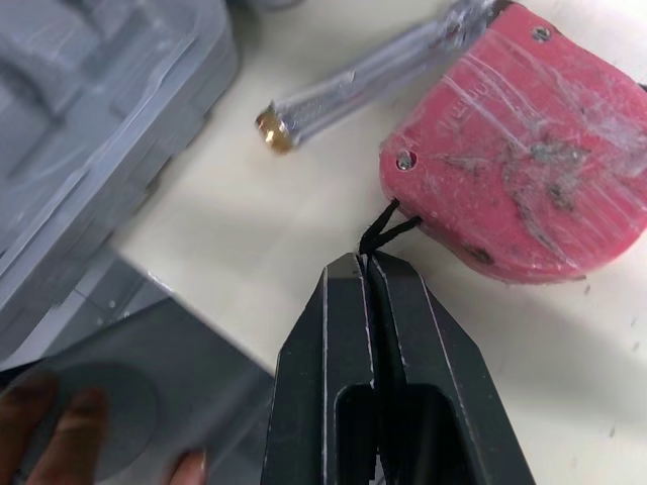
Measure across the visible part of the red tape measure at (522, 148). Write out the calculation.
Physical span ~ 5.4 cm
Edge pixels: (441, 78), (632, 244)
Span in pixels = sqrt((632 - 441)**2 + (244 - 78)**2) = 253 px
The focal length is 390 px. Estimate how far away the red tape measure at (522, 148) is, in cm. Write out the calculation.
Depth = focal length * physical span / span in pixels = 390 * 5.4 / 253 = 8.3 cm
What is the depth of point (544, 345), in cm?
8.9
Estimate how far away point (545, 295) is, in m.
0.09
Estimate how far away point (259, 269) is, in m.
0.10
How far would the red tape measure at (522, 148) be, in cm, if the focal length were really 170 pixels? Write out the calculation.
Depth = focal length * physical span / span in pixels = 170 * 5.4 / 253 = 3.6 cm
